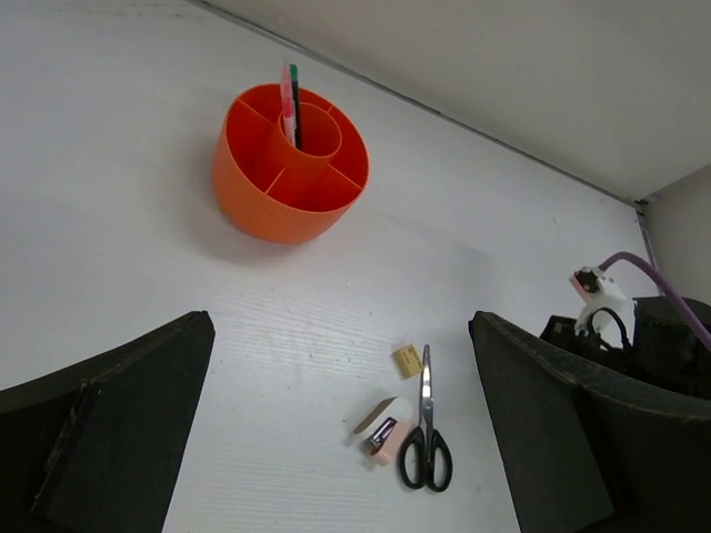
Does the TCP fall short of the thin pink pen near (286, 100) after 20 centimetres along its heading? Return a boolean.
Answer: true
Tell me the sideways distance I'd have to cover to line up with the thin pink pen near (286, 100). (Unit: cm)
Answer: left 5.7 centimetres
